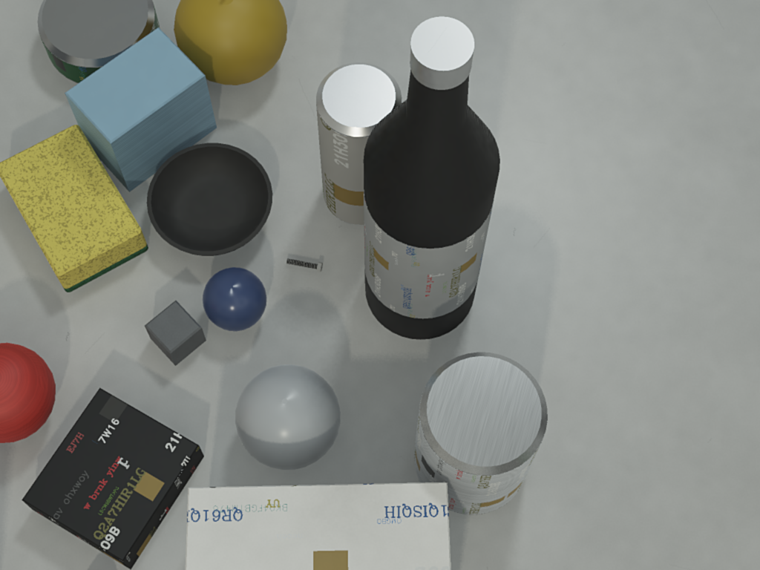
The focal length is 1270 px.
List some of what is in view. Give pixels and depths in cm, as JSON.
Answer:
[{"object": "sponge", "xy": [73, 208], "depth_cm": 86.2}, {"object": "ball", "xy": [287, 417], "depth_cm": 77.2}]

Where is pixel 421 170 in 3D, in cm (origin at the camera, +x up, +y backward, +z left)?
(6.0, -66.6, -2.2)

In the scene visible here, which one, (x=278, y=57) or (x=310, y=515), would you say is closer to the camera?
(x=310, y=515)

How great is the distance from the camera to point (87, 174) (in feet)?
2.86

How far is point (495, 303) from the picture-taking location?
87.2 cm

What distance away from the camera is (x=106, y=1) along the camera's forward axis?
0.92 m

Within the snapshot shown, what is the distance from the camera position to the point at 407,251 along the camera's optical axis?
2.399 feet

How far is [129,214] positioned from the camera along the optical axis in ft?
2.82

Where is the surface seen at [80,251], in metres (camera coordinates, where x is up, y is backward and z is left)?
(0.023, -0.850, 0.201)

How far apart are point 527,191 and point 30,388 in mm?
367

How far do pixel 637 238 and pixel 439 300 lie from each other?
175 millimetres

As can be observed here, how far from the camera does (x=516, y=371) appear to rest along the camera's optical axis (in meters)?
0.74

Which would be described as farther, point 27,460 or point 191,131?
point 191,131

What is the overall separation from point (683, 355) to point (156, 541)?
0.37 m

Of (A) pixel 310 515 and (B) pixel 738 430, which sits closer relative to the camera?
(A) pixel 310 515

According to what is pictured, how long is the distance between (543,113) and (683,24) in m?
0.14

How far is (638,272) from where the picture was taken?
881 mm

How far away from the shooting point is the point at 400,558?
72.2 centimetres
